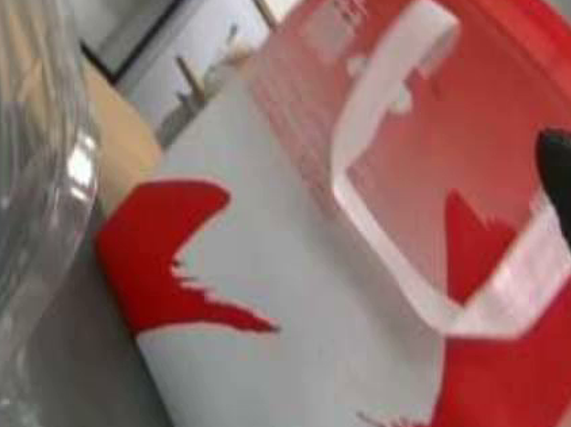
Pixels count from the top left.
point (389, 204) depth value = 0.383 m.
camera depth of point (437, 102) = 0.381 m.
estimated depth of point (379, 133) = 0.391 m.
